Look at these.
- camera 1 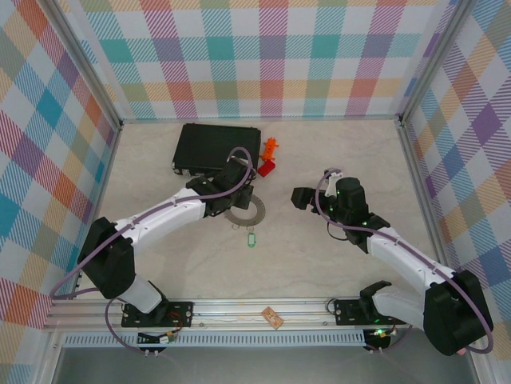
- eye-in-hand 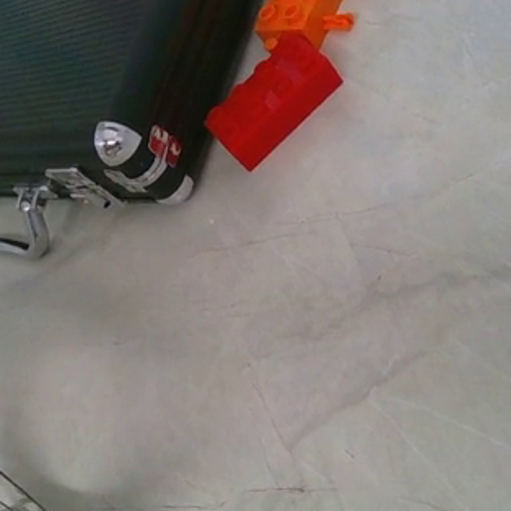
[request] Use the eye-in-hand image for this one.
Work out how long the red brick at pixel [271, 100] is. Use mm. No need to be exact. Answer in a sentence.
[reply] Tip to tip, the red brick at pixel [271, 100] measures about 64 mm.
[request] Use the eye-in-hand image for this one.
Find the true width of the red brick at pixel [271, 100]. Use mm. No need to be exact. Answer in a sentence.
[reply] The red brick at pixel [271, 100] has a width of 34 mm.
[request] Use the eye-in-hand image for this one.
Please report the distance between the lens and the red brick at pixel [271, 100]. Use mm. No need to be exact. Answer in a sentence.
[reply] The photo places the red brick at pixel [271, 100] at a depth of 310 mm.
